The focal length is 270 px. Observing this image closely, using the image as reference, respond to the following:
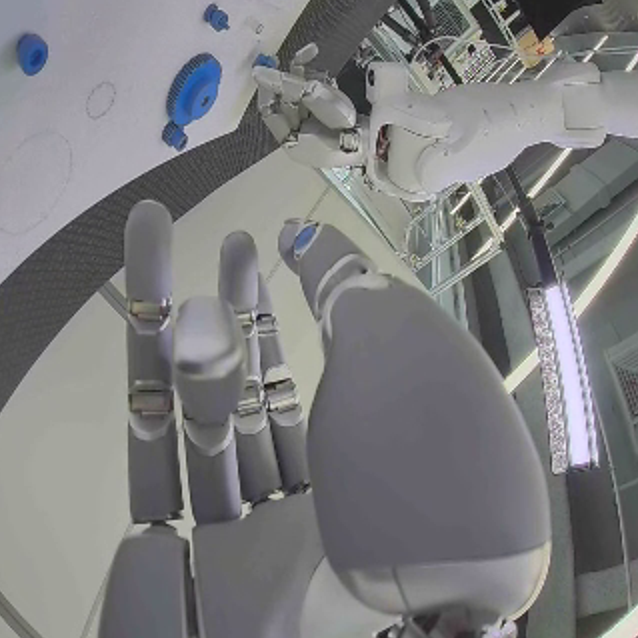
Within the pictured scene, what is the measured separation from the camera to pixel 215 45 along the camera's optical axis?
196mm

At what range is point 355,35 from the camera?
470 mm

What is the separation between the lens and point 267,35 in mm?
249

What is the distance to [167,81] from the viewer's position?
0.588 feet

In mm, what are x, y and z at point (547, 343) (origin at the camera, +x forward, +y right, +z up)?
(512, 549, -41)

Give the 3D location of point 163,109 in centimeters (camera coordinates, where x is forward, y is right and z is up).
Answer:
(20.0, -14.5, 15.6)

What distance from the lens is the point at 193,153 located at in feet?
1.08

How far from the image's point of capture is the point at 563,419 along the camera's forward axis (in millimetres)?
442

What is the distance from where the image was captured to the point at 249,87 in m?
0.32

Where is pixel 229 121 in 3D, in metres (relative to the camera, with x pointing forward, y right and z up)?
(0.346, -0.132, 0.232)

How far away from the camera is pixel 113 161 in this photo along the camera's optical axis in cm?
18.5

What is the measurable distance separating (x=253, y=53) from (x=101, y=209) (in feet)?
0.71

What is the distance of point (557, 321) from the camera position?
503 mm
